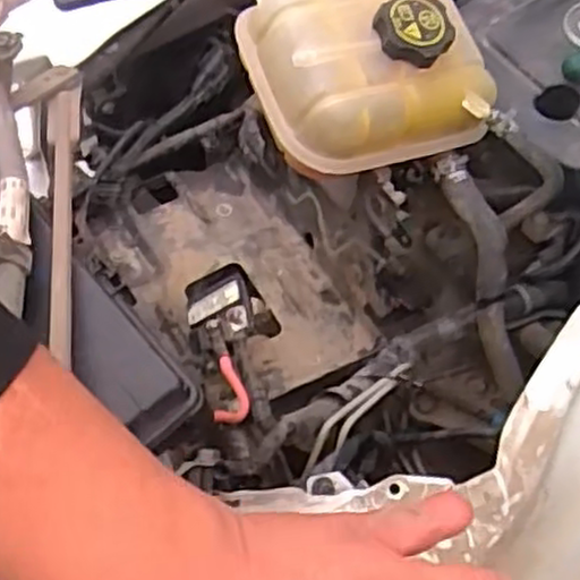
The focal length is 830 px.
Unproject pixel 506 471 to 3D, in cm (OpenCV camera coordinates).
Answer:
(12.2, 10.2, 48.1)

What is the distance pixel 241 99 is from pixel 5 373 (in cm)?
73.4

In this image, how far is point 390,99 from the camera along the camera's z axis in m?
0.642

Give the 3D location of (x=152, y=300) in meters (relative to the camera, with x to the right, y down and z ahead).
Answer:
(-0.137, 0.010, 0.819)

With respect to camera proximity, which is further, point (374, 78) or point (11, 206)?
point (374, 78)

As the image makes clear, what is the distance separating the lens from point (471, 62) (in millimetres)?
666

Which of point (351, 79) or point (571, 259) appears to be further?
point (571, 259)

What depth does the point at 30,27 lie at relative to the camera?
829mm

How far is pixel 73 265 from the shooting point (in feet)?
1.899

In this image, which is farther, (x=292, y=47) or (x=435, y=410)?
(x=435, y=410)

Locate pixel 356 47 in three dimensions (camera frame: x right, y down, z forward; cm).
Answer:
(5.2, -19.4, 65.2)

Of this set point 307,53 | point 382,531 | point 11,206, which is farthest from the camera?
point 307,53

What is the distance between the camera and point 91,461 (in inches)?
12.48

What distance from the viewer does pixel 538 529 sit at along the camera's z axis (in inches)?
22.39

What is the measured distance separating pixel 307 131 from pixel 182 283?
246mm

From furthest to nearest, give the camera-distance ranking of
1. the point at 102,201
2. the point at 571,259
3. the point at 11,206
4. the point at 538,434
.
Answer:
the point at 102,201
the point at 571,259
the point at 11,206
the point at 538,434

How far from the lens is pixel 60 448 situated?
0.312 metres

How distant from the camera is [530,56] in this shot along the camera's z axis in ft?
2.453

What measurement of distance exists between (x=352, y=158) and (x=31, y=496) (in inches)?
16.78

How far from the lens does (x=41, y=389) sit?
1.055 ft

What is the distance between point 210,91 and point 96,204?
207mm

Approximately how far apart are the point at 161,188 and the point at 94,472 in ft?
2.067

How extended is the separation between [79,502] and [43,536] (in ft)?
0.057
